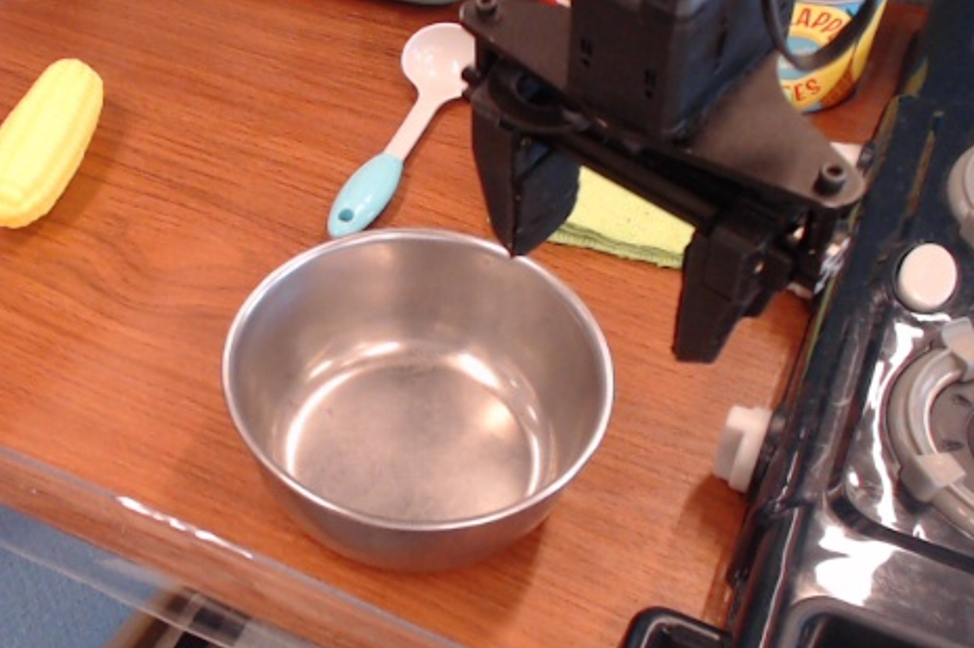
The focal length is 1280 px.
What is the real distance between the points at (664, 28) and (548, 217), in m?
0.10
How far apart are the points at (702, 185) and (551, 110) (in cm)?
4.2
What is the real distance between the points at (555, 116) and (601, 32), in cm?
4.3
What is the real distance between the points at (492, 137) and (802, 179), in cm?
7.8
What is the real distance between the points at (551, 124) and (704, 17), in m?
0.06
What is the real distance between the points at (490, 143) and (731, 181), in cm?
5.9
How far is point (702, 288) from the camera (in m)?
0.29
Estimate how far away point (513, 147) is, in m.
0.31
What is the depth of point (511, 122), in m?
0.30
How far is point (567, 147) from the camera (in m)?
0.31
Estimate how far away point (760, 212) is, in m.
0.27
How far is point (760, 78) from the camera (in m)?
0.28
